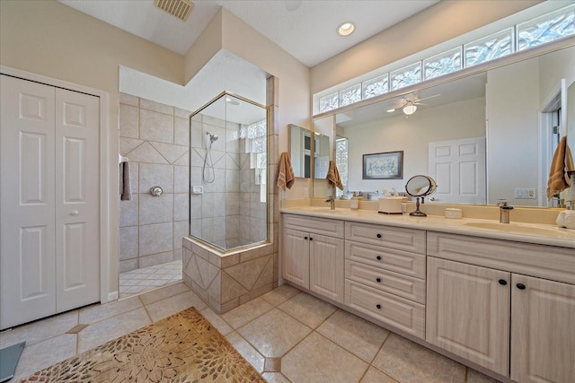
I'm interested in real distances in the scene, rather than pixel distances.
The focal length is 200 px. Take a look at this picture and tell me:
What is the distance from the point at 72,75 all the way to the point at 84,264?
1753 mm

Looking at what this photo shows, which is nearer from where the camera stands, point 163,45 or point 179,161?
point 163,45

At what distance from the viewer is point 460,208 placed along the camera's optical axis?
5.70 ft

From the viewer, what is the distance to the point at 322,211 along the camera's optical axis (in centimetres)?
226

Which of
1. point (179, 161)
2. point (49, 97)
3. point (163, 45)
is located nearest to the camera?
point (49, 97)

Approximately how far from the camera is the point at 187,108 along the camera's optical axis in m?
3.21

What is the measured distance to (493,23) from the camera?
1.60 m

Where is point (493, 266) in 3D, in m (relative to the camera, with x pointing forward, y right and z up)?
(1.13, 1.15, -0.42)

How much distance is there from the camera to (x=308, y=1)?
1.83 m

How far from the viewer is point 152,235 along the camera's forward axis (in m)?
2.96

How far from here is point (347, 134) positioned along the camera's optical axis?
2459 millimetres

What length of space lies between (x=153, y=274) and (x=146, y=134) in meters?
1.95

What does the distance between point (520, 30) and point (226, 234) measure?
121 inches

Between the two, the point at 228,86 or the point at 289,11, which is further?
the point at 228,86

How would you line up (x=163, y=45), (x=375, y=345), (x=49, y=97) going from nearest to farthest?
(x=375, y=345), (x=49, y=97), (x=163, y=45)

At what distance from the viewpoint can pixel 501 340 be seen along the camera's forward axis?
110 centimetres

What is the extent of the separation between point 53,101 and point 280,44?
2242 mm

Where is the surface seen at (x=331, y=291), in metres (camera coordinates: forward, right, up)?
(1.87, 0.41, -0.93)

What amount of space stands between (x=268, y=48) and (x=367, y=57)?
1.11 m

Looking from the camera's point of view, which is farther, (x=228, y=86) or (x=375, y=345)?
(x=228, y=86)

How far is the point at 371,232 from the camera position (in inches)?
63.7

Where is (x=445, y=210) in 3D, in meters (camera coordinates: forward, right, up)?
(1.79, 1.39, -0.17)

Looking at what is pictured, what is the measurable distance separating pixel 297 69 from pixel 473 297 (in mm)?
2809
